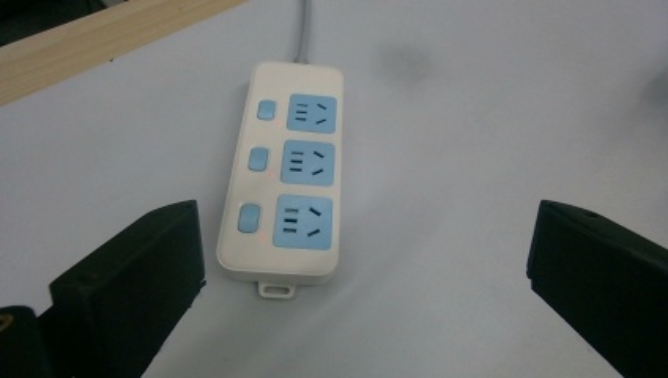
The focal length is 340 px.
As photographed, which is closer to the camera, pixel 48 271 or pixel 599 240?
pixel 599 240

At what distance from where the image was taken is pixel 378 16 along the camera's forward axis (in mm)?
349

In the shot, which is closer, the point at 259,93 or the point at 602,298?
the point at 602,298

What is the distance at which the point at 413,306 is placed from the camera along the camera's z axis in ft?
0.73

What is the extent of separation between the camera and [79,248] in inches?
8.47

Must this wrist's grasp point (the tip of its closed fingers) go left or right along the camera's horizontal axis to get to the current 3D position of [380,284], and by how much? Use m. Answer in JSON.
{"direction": "right", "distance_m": 0.021}

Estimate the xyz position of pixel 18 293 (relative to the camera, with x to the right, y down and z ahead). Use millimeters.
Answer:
(-187, 62, 201)

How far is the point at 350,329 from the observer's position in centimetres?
21.1

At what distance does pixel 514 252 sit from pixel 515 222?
0.02m

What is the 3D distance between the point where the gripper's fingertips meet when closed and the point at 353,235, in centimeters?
12.9

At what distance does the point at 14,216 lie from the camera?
0.726 feet

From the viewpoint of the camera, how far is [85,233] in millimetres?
220

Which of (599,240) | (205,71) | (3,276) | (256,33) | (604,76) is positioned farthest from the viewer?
(604,76)

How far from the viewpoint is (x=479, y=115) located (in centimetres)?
30.2

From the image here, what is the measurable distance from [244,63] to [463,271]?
0.25 meters

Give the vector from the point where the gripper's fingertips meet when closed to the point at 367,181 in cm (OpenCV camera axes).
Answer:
(1.6, -1.3, 14.6)

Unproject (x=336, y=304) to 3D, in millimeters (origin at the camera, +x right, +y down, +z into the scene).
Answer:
(1, 73, 217)

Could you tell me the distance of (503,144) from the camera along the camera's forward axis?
0.29m

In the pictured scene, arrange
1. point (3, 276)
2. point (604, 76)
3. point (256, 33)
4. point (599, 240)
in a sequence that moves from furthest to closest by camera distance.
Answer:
point (604, 76)
point (256, 33)
point (3, 276)
point (599, 240)

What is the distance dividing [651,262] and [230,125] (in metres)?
0.26

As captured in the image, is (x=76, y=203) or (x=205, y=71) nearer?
(x=76, y=203)

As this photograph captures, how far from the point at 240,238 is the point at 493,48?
1.030ft

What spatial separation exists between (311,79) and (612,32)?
1.176ft

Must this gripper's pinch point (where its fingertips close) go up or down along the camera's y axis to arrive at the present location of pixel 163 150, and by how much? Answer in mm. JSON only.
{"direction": "up", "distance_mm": 36}

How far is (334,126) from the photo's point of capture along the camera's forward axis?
0.794 ft

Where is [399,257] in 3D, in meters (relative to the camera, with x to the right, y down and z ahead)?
(0.045, 0.047, 0.236)
